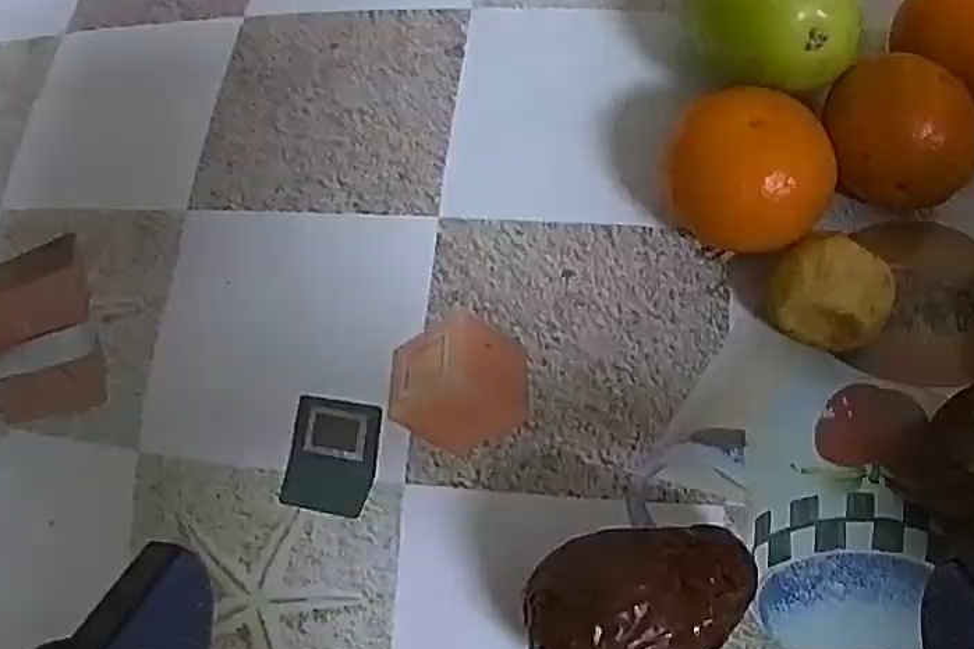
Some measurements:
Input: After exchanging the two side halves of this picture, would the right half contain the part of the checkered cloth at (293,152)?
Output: Yes
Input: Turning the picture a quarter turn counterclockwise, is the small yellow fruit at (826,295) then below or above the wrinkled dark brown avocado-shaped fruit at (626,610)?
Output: Above
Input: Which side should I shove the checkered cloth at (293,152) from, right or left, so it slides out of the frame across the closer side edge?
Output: Right
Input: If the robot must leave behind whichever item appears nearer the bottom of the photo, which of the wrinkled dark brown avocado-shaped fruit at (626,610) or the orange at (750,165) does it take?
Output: The orange
